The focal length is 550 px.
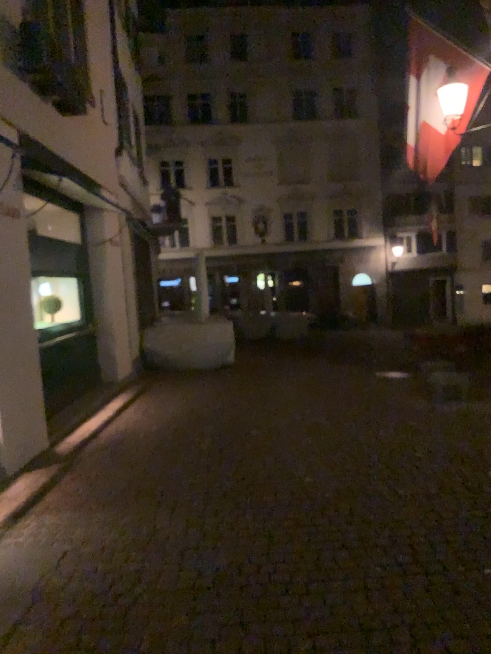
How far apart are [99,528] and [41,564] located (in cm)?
49

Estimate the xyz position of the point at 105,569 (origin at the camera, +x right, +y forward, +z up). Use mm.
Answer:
(-755, 2992, -1353)

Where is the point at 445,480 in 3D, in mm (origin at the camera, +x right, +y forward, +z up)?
(1503, 4145, -1203)

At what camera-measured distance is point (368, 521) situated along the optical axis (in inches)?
136

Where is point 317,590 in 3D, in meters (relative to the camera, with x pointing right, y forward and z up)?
(0.36, 2.71, -1.33)

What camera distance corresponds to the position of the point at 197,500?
394 cm

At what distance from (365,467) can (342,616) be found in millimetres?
2055

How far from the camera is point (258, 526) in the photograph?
3.48m

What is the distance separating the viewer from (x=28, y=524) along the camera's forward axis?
359cm

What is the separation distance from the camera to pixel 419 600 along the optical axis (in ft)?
8.45

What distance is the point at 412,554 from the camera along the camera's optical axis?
3014 mm

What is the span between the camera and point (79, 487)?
420cm

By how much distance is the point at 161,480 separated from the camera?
4367mm

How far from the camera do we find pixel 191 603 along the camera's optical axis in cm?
267
